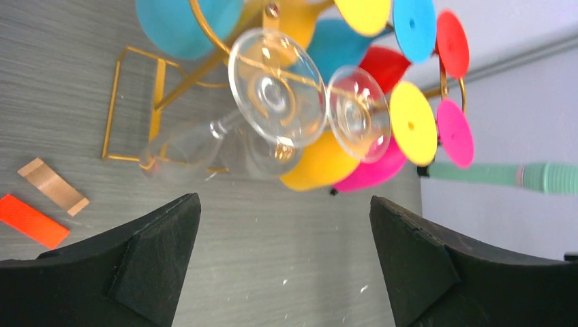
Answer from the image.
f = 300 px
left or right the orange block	Left
